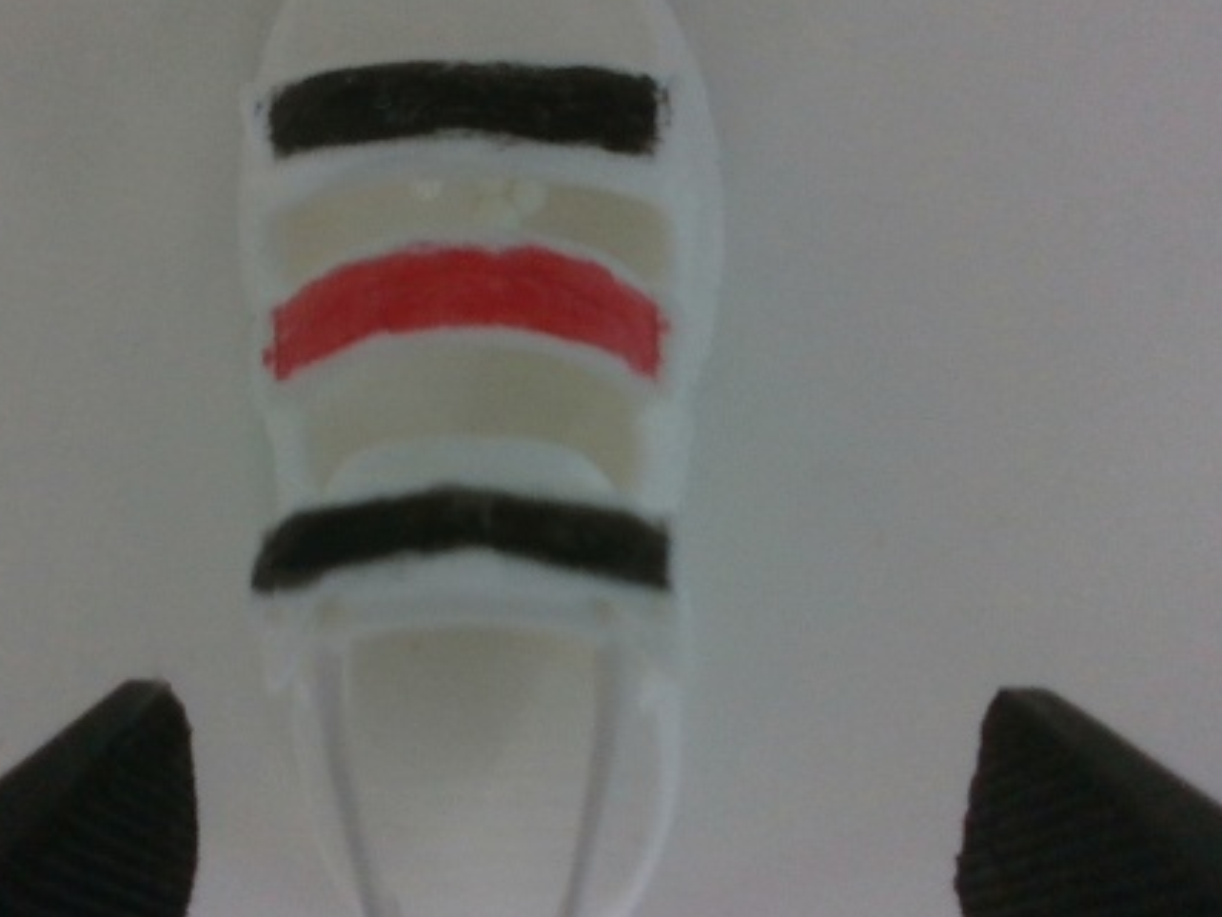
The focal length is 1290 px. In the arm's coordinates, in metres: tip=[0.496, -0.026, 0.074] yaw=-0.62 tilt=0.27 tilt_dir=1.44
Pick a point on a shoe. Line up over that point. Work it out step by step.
Shoe: pixel (461, 352)
Where the gripper would land: (609, 622)
Offset right in the picture: about -0.015 m
Offset up in the picture: about 0.038 m
Picture right, in the arm's axes = (cos(yaw), sin(yaw)) = (cos(-0.62), sin(-0.62)) = (0.814, -0.581)
Picture up, in the arm's axes = (-sin(yaw), cos(yaw)) = (0.581, 0.814)
Move = offset right * picture right + offset up * picture up = -0.015 * (0.814, -0.581) + 0.038 * (0.581, 0.814) = (0.010, 0.040) m
Goal = tip + move = (0.496, -0.026) + (0.010, 0.040) = (0.506, 0.014) m
Distance to move = sqrt(0.010^2 + 0.040^2) = 0.041 m
Already lined up (within 0.02 m)? 0.041 >= 0.02, so no
